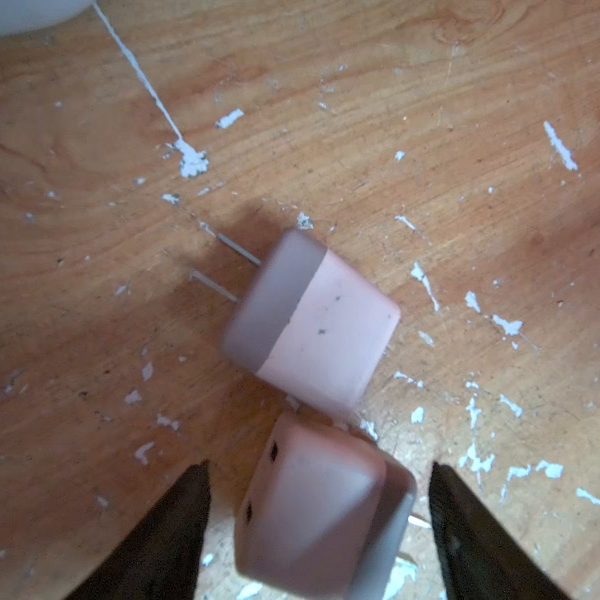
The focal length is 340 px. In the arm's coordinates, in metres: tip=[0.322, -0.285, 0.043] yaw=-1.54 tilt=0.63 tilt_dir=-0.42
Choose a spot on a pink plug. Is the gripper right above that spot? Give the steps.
Pink plug: pixel (318, 519)
Going straight down, the gripper lands at: (315, 480)
Gap right in the image ≈ 0.001 m
Gap up in the image ≈ -0.010 m
Image right, in the arm's axes = (cos(yaw), sin(yaw)) = (cos(-1.54), sin(-1.54)) = (0.031, -1.000)
Image up, in the arm's axes = (-sin(yaw), cos(yaw)) = (1.000, 0.031)
Move = gap right × image right + gap up × image up = 0.001 × (0.031, -1.000) + (-0.010) × (1.000, 0.031) = (-0.010, -0.001) m
New position = tip + move = (0.322, -0.285) + (-0.010, -0.001) = (0.312, -0.286) m
Length of the move = √((-0.010)² + (-0.001)²) = 0.010 m
Lined up (within 0.02 m)? 0.010 < 0.02, so yes
